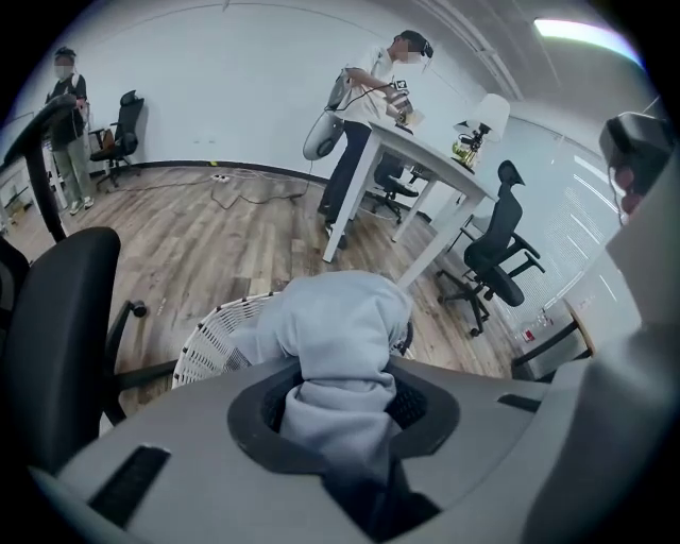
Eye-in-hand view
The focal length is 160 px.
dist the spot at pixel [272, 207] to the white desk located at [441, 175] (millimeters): 1203
